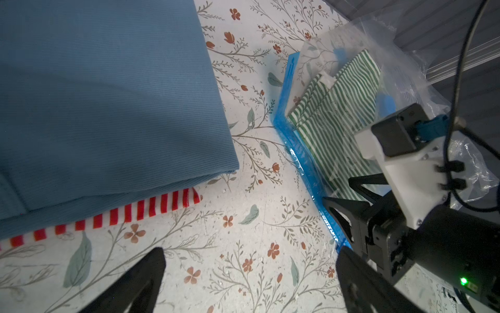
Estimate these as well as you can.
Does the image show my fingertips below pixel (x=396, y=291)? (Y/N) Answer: N
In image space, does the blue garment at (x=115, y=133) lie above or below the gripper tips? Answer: Above
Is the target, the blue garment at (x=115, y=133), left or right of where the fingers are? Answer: Left
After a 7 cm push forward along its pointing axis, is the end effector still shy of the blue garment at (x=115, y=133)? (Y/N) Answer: N
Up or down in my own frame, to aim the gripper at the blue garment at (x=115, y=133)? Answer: Up
